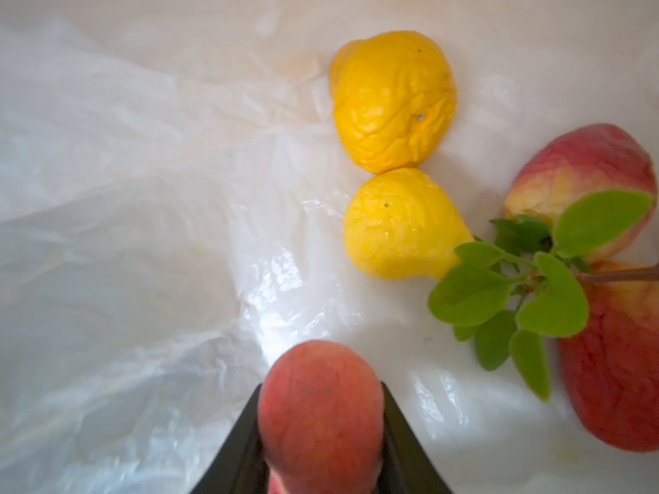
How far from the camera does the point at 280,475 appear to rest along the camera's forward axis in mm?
66

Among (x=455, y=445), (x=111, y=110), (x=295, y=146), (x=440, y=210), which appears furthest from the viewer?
(x=111, y=110)

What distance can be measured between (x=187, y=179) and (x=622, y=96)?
28.4cm

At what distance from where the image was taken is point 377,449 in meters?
0.07

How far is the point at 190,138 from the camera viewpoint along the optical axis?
0.699ft

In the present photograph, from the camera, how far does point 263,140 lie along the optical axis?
0.656ft

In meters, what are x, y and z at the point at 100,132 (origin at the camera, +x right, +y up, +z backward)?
(-0.200, 0.094, -0.232)

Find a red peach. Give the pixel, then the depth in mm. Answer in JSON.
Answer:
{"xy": [318, 419], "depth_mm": 67}

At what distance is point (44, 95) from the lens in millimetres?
253

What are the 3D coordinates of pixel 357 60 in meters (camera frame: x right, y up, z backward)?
(0.014, 0.087, -0.136)

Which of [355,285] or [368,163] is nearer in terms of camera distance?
[368,163]

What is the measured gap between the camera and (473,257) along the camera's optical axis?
0.12m

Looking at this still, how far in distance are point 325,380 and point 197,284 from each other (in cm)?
14.8

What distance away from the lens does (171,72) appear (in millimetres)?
229

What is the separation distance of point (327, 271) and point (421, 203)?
0.240 ft

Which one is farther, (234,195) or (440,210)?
(234,195)

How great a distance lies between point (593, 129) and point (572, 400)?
0.12m

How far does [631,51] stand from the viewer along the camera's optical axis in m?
0.17
